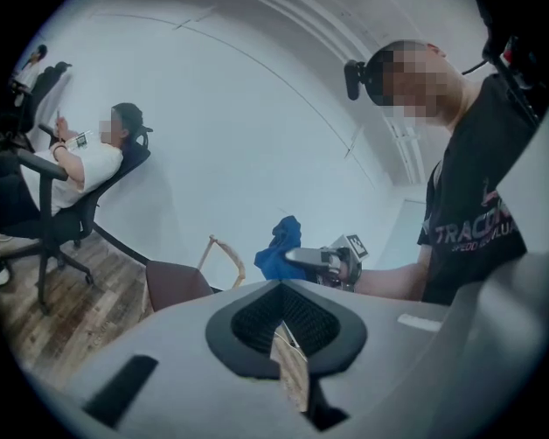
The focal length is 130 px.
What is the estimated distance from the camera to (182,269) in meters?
0.707

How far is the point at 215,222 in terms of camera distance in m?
1.063

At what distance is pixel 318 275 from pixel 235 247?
1043 mm

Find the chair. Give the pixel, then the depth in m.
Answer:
(175,284), 0.575 m

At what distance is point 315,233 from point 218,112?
1487 millimetres

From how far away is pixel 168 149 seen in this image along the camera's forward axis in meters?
0.802

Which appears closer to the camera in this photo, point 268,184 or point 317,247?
point 268,184

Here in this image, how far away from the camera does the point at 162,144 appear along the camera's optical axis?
2.531ft

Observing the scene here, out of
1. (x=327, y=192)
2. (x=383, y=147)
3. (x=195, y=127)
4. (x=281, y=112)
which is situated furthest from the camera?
(x=383, y=147)

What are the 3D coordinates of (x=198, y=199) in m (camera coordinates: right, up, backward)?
(-0.611, 0.158, -0.978)

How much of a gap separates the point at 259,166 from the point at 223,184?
1.100ft

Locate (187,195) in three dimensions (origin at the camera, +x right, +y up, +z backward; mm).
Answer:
(-695, 191, -938)

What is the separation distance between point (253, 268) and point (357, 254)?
1186 millimetres

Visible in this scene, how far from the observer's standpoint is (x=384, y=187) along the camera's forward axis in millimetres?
1720

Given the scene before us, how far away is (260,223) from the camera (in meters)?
1.200

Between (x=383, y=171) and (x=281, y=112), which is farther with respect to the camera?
(x=383, y=171)

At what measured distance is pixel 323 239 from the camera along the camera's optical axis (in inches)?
58.30

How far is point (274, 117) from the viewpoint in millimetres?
1012
